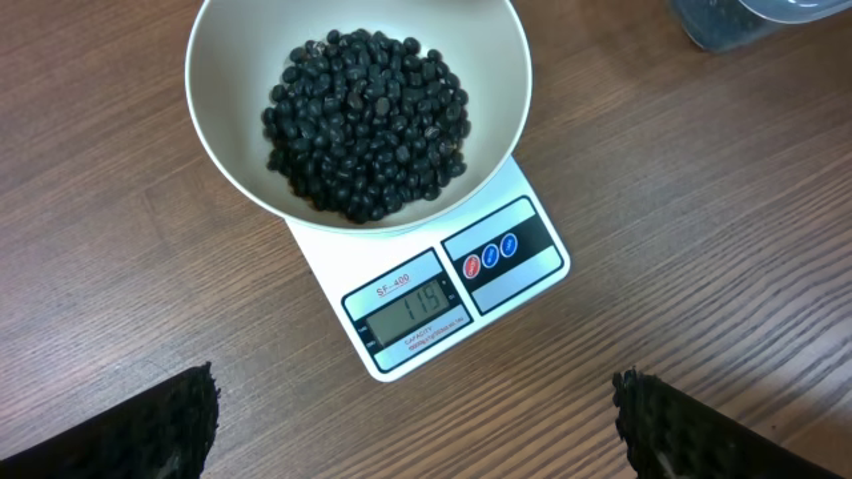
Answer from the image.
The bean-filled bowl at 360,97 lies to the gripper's left.
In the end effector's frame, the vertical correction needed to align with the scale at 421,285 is 76 mm down.
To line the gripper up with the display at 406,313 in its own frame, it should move 13 mm to the left and 92 mm down.
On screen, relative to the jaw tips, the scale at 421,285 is higher.
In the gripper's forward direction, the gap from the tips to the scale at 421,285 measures 166 mm.
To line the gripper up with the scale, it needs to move 4 mm to the left.
